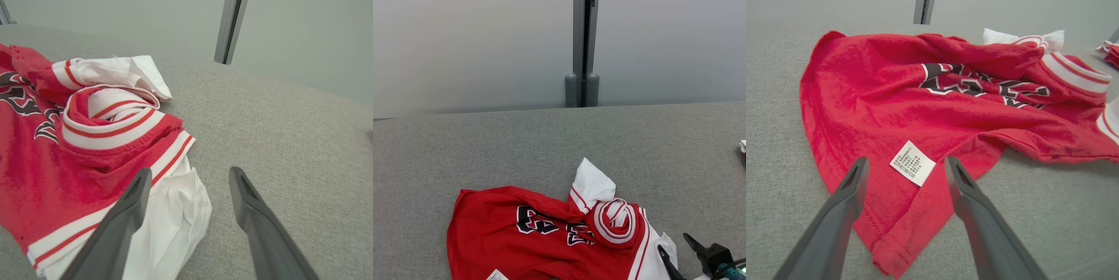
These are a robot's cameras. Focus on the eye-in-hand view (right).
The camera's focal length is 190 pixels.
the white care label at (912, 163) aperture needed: 3.1cm
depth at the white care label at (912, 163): 15.8cm
